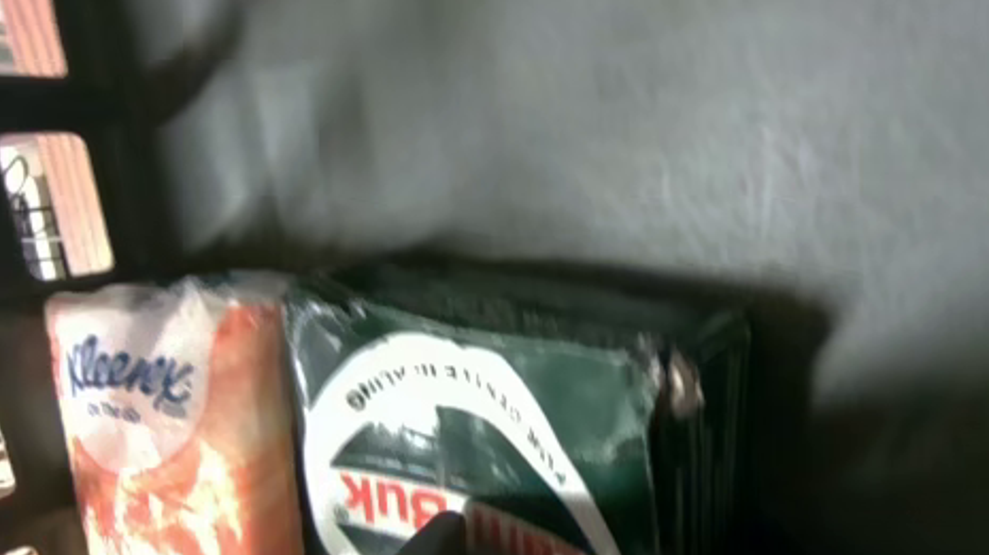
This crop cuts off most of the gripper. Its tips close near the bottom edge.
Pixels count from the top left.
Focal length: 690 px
**Question:** What move in the plane at right angles to the fingers makes the tool tip face the orange Kleenex tissue pack at (177,479) head-on? No need to be exact.
**Answer:** Left: 56mm / up: 10mm

